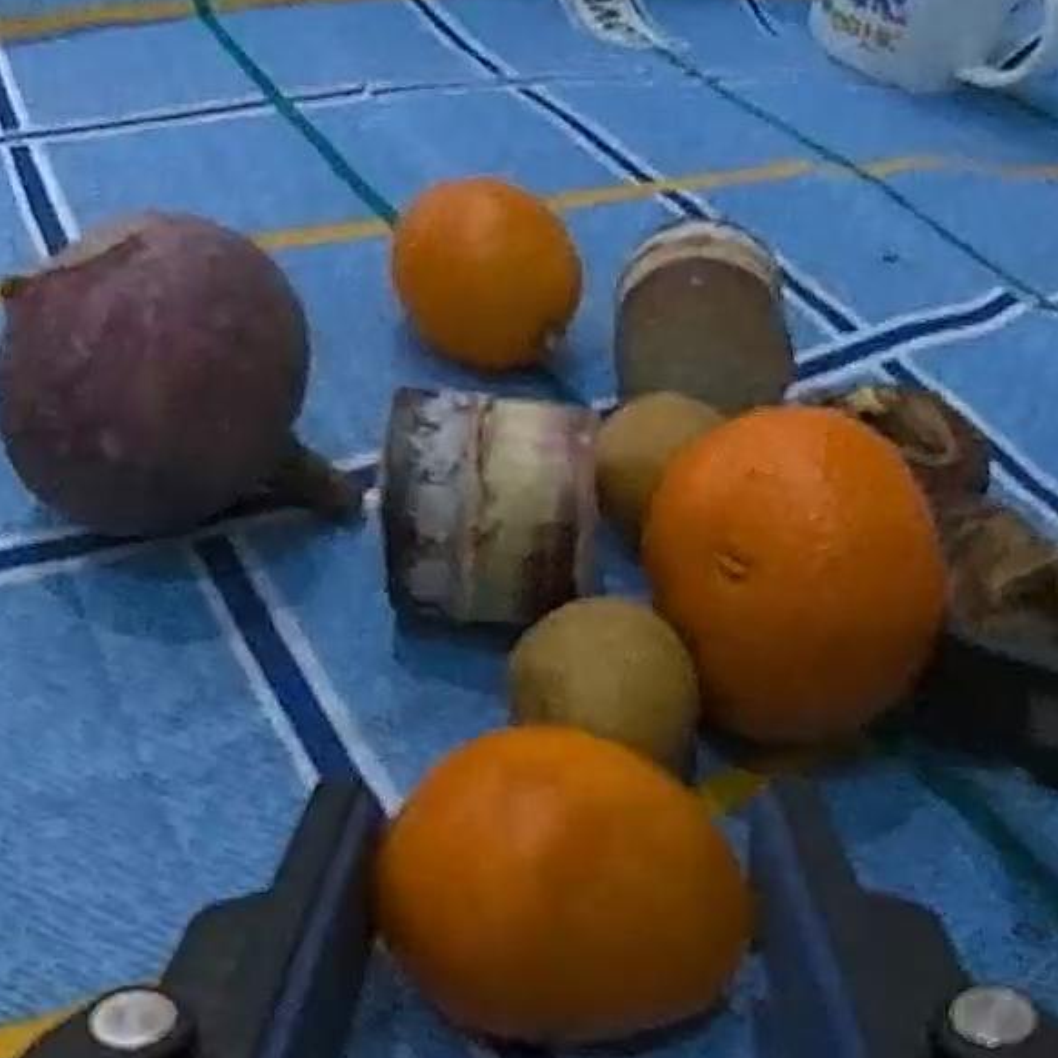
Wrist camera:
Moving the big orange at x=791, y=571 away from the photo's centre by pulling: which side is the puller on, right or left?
right
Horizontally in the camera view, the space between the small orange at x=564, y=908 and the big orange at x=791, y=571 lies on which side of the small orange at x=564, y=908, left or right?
right
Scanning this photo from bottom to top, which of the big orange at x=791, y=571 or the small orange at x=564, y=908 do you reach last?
the big orange
